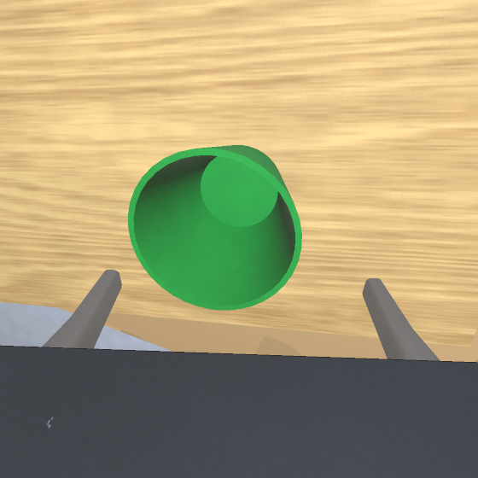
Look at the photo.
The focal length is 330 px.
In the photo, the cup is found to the left of the gripper.
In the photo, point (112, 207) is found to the left of the gripper.
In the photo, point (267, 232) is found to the right of the gripper.
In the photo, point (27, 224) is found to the left of the gripper.
